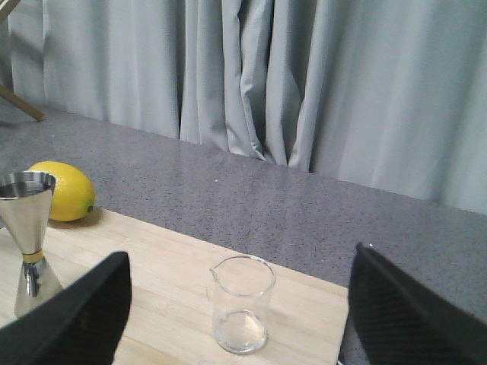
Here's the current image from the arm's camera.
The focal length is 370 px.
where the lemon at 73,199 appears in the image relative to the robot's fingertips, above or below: Above.
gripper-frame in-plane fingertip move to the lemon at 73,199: Left by 18.5 cm; down by 9.8 cm.
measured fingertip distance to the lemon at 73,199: 34.7 cm.
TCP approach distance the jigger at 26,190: 17.2 cm.
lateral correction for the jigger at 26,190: Left.
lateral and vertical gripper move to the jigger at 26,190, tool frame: Left by 16.9 cm; down by 4.3 cm.
